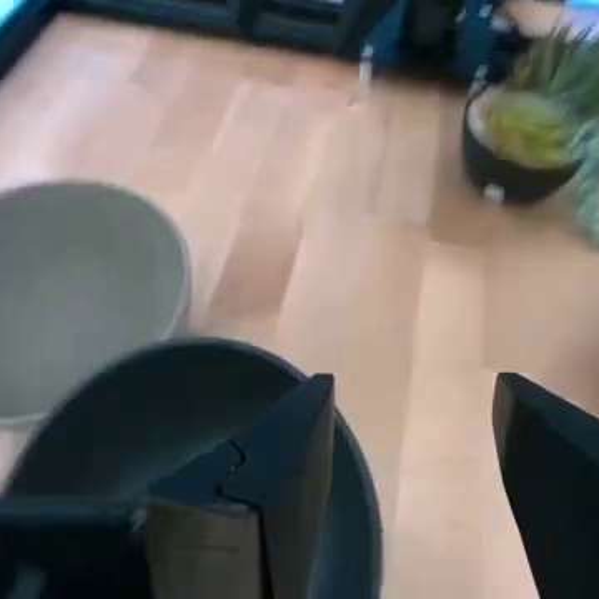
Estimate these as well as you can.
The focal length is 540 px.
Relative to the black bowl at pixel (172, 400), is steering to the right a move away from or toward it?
Away from

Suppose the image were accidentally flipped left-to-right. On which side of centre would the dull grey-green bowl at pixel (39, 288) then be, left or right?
Right

